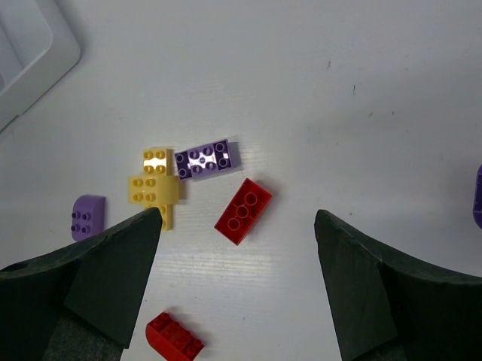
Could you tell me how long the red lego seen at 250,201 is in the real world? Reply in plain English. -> 6.3 cm, roughly.
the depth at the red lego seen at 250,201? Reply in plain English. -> 30.4 cm or so.
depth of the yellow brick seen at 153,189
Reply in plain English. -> That's 32.2 cm.
